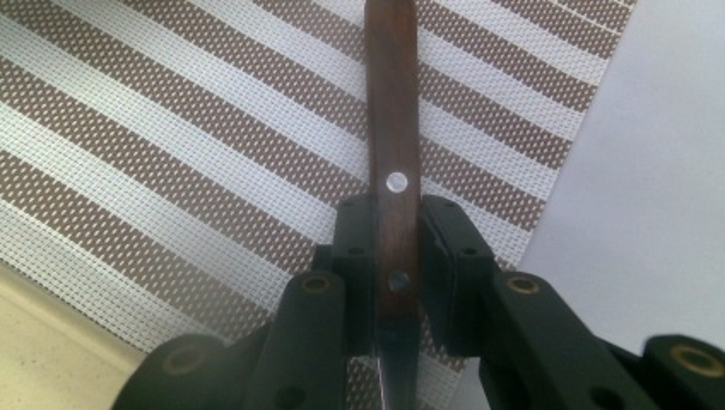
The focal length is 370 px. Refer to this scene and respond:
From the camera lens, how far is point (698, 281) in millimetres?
112

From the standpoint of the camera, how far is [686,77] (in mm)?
125

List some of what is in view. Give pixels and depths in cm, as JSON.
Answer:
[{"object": "brown wooden handle", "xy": [392, 103], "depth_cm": 8.8}]

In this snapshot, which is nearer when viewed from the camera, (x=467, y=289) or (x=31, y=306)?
(x=467, y=289)

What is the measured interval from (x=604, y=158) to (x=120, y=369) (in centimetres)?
15.2

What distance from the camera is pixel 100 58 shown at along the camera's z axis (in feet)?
0.371

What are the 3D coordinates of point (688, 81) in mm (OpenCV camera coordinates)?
(111, -42, 125)

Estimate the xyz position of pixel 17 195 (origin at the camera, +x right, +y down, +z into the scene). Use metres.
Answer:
(-0.097, -0.003, 0.104)

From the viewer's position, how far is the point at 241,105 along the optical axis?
0.113m

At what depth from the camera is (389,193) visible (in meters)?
0.086

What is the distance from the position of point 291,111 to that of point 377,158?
41 millimetres

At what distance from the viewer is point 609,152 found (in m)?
0.118

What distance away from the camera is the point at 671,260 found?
113 mm

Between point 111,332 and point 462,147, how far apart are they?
11.2 centimetres

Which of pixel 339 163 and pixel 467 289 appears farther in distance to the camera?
pixel 339 163

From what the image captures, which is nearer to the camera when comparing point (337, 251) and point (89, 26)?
point (337, 251)

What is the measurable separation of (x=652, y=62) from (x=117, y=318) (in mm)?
185

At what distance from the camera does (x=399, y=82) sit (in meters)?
0.089
